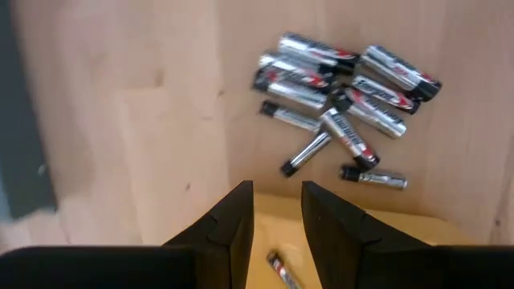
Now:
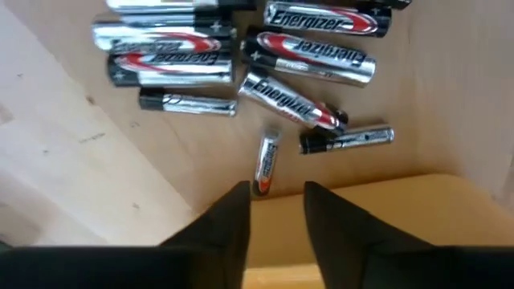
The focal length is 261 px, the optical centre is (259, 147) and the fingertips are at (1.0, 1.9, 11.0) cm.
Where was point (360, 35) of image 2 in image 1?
[401, 109]
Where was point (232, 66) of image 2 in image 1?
[325, 100]
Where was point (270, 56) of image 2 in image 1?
[348, 101]
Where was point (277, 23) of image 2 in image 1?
[359, 86]
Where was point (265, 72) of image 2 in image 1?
[341, 110]
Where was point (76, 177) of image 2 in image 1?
[166, 144]
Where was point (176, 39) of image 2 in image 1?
[303, 73]
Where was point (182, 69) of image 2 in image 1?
[295, 91]
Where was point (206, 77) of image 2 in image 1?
[307, 101]
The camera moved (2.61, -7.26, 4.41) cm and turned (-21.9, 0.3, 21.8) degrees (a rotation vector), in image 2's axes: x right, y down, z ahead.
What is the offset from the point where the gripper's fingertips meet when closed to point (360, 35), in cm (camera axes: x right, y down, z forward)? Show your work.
Same point in image 1: (401, 109)
Lens distortion: small
Corrected for the turn = (401, 109) rotated by (21.9, -0.3, -21.8) degrees = (376, -66)
Disparity in y = -66 − 35 = -101 px
Pixels from centre = -66 − 147 = -213 px
Depth = (focal length × move down − pixels from centre × move ahead) / disparity = (261 × (-7.26) − (-213) × 4.41) / (-101) = (-1894.86 − (-939.33)) / (-101) = -955.53 / (-101) = 9.5 cm
Right of the camera = (x − centre x) × depth / focal length = (360 − 259) × 9.5 / 261 = 3.7 cm
Down from the camera = (y − centre y) × depth / focal length = (35 − 147) × 9.5 / 261 = -4.1 cm
From the fingertips = (right, down, depth) − fingertips = (3.7, -4.1, 9.5) − (1.0, 1.9, 11.0) = (2.7, -6.0, -1.5) cm
Between the fingers? no
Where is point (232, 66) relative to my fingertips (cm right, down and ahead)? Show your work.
Same point in image 1: (325, 100)
Lens distortion: small
Corrected for the turn = (325, 100) rotated by (21.9, -0.3, -21.8) degrees = (288, -41)
Disparity in y = -41 − 66 = -107 px
Pixels from centre = -41 − 147 = -188 px
Depth = (focal length × move down − pixels from centre × move ahead) / disparity = (261 × (-7.26) − (-188) × 4.41) / (-107) = (-1894.86 − (-829.08)) / (-107) = -1065.78 / (-107) = 10.0 cm
Right of the camera = (x − centre x) × depth / focal length = (232 − 259) × 10.0 / 261 = -1.0 cm
Down from the camera = (y − centre y) × depth / focal length = (66 − 147) × 10.0 / 261 = -3.1 cm
From the fingertips = (right, down, depth) − fingertips = (-1.0, -3.1, 10.0) − (1.0, 1.9, 11.0) = (-2.0, -5.0, -1.0) cm
Between the fingers? no
